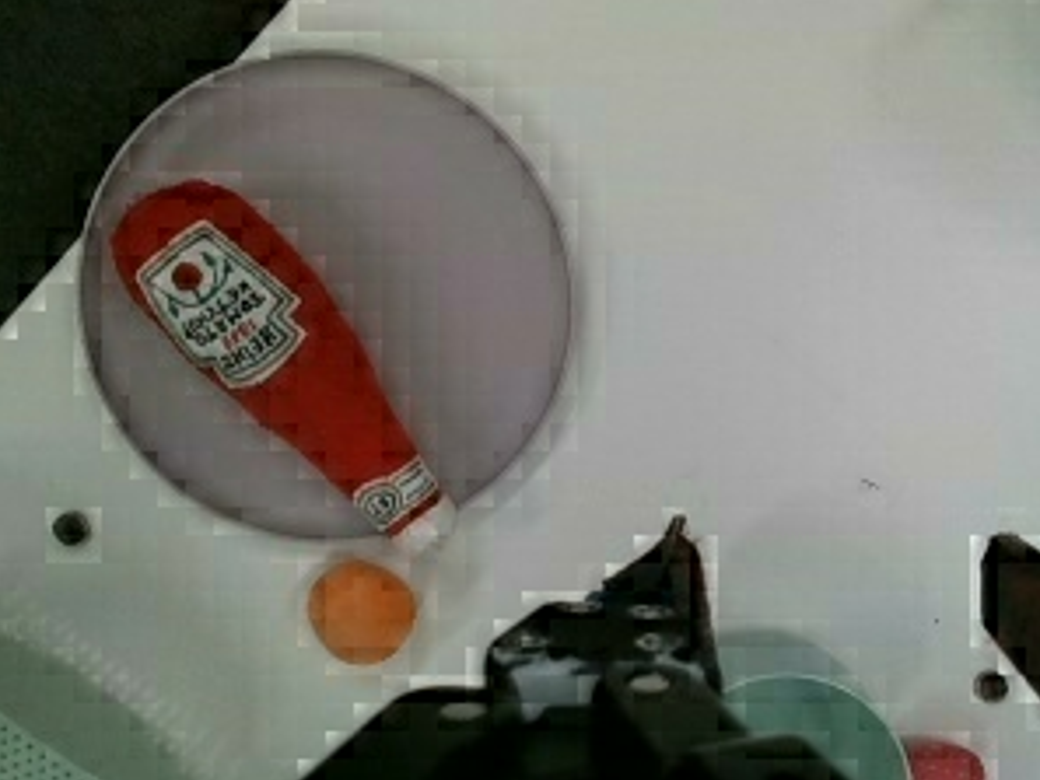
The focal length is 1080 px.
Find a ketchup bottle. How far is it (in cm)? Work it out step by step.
Location: (271, 348)
Opposite edges: (245, 412), (342, 315)
Apparent span = sqrt((342 - 245)^2 + (412 - 315)^2) = 137 px
Physical span ≈ 6.4 cm
Distance = focal length * physical span / apparent span = 1080 * 6.4 / 137 = 50.5 cm
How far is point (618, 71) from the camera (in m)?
0.566
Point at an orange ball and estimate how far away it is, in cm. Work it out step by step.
Location: (362, 610)
Opposite edges: (324, 574), (399, 648)
Apparent span = sqrt((399 - 324)^2 + (648 - 574)^2) = 105 px
Physical span ≈ 5.3 cm
Distance = focal length * physical span / apparent span = 1080 * 5.3 / 105 = 54.5 cm
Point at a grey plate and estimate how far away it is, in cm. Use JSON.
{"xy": [456, 253], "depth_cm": 54.1}
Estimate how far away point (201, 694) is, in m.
0.555
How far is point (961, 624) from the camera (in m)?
0.568
